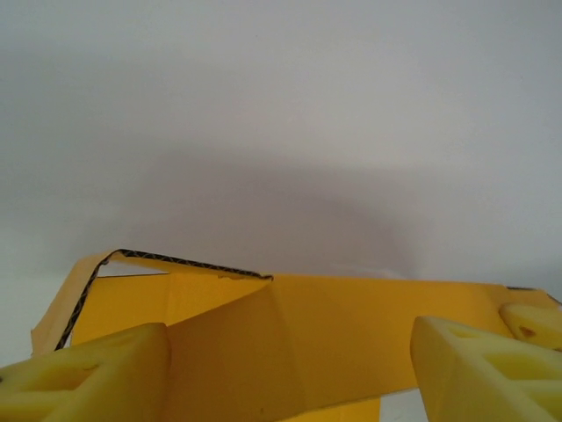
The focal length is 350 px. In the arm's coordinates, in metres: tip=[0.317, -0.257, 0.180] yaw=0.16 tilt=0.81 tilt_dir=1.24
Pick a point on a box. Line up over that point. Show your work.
Box: pixel (334, 334)
Going straight down, the gripper lands at: (270, 334)
Offset right in the picture ≈ 0.024 m
Offset up in the picture ≈ -0.001 m
Picture right, in the arm's axes = (cos(yaw), sin(yaw)) = (cos(0.16), sin(0.16)) = (0.987, 0.159)
Picture up, in the arm's axes = (-sin(yaw), cos(yaw)) = (-0.159, 0.987)
Move = offset right × picture right + offset up × picture up = 0.024 × (0.987, 0.159) + (-0.001) × (-0.159, 0.987) = (0.024, 0.003) m
Goal = tip + move = (0.317, -0.257) + (0.024, 0.003) = (0.341, -0.254) m
Distance to move = √(0.024² + 0.003²) = 0.024 m
Lined up already (within 0.02 m)? 0.024 ≥ 0.02, so no
